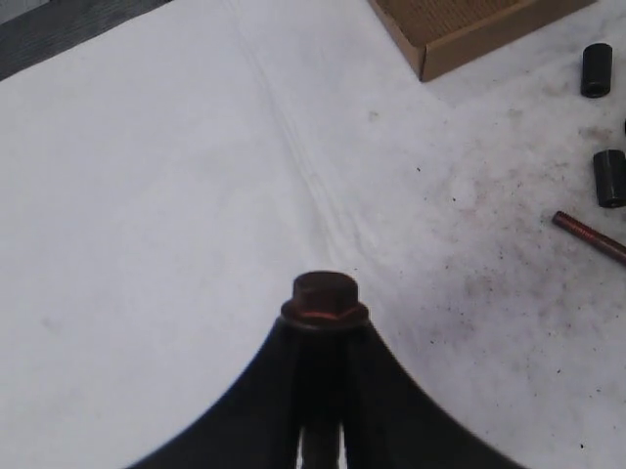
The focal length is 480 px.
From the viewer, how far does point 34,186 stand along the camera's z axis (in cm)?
39.0

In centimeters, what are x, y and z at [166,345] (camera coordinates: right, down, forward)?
(-9.9, 8.9, 32.7)

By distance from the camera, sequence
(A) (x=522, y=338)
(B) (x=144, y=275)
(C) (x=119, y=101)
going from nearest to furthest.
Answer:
1. (A) (x=522, y=338)
2. (B) (x=144, y=275)
3. (C) (x=119, y=101)

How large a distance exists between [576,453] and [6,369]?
0.368 metres

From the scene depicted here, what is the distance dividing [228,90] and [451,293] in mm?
233

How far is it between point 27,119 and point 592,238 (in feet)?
1.449

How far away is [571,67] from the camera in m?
0.350

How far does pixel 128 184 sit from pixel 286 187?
125mm

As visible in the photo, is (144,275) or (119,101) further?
(119,101)

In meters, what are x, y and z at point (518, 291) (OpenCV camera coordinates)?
(0.128, 0.049, 0.303)

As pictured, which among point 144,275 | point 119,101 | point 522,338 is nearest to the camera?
point 522,338

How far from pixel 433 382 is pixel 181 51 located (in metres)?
0.326

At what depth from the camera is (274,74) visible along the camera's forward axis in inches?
15.32

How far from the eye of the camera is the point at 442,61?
1.136 feet

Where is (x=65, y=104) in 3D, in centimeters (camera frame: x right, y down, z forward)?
(-21.2, -9.3, 41.5)

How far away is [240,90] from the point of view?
39.0 cm

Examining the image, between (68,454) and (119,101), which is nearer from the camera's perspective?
(68,454)

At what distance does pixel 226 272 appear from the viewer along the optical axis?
1.109ft

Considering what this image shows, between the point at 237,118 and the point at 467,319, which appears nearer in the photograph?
the point at 467,319

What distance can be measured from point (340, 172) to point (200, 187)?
107 mm

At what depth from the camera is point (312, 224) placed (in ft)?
1.115

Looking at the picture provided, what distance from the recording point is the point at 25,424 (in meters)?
0.325

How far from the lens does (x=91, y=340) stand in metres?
0.337
